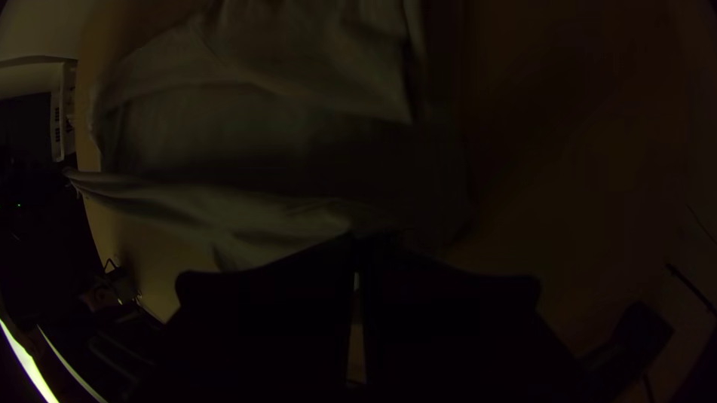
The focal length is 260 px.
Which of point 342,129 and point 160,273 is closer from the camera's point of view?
point 342,129

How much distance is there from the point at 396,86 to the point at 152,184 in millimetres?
249

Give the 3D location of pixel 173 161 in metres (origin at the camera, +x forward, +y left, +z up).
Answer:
(0.190, 0.168, 0.031)

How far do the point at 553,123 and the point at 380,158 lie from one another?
0.135 m

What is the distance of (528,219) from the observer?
0.170m

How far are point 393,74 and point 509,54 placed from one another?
9.4 centimetres

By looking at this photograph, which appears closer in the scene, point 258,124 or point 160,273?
point 258,124

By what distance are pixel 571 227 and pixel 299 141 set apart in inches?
8.82

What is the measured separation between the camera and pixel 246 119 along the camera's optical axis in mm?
164

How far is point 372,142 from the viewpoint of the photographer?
0.149m

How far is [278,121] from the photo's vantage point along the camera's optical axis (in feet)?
0.522

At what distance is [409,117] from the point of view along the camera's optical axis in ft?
0.459

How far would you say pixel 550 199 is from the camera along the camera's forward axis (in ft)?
0.528

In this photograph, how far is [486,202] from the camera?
17.5 centimetres

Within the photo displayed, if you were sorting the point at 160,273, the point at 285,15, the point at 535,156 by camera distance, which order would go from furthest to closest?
the point at 160,273
the point at 535,156
the point at 285,15

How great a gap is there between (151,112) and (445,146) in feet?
0.890

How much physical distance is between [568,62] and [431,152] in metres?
0.139

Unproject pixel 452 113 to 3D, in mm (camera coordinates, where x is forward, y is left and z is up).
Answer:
(148, -59, 54)

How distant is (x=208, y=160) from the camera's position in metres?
0.179

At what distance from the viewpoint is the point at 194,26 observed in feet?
0.466

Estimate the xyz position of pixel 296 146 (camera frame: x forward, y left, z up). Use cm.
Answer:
(16.0, 4.0, 3.5)

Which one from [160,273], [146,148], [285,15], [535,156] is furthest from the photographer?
[160,273]
